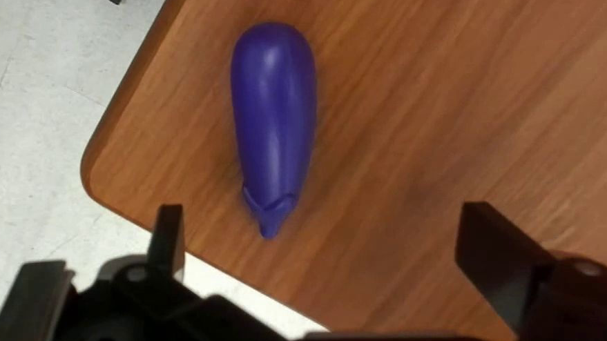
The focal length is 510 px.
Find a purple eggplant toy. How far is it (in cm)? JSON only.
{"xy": [274, 62], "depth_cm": 19.0}
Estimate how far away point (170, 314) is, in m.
0.10
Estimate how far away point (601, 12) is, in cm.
20.3
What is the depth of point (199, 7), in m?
0.20
